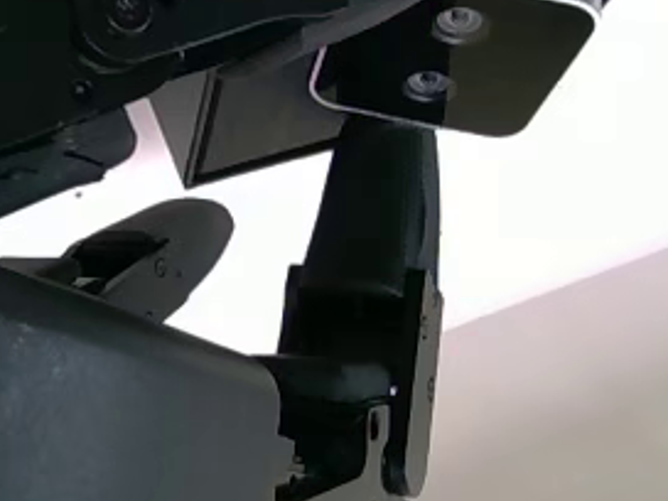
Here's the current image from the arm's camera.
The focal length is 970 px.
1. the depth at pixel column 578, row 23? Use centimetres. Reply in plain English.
Pixel column 578, row 23 appears at a camera distance of 14.1 centimetres.
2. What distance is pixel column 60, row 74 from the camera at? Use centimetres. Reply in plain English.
Along the camera's viewing axis, pixel column 60, row 74 is 8.6 centimetres out.
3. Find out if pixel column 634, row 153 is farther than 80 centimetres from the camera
No
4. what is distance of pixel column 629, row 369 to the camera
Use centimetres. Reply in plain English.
The distance from the camera to pixel column 629, row 369 is 112.3 centimetres.
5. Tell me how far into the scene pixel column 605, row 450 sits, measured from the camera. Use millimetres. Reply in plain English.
Looking through the camera, pixel column 605, row 450 is about 1094 millimetres away.
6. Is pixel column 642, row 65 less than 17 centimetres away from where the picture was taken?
No
